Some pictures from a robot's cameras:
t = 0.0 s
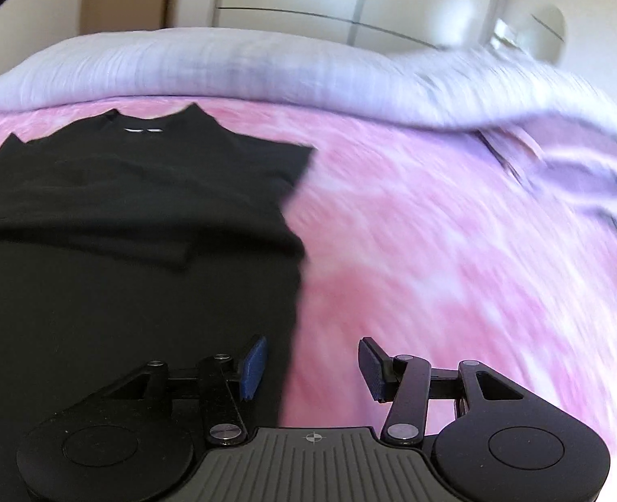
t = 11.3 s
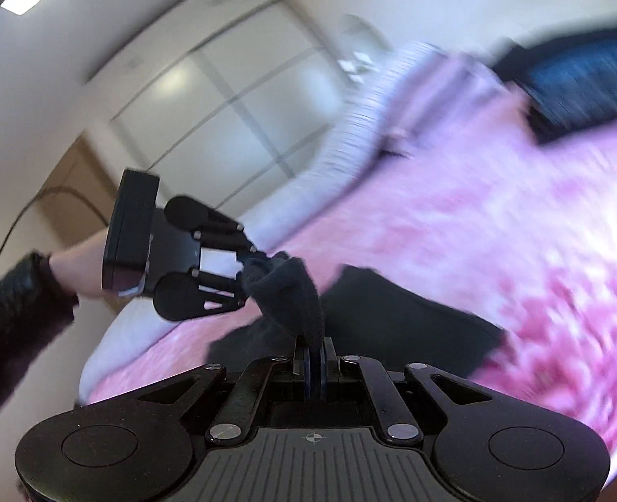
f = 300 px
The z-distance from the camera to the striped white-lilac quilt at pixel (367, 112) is 82.8cm.
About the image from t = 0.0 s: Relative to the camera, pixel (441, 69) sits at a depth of 44.8cm.
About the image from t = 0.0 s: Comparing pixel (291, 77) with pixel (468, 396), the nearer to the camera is pixel (468, 396).
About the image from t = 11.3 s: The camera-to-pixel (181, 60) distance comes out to 178.8cm.
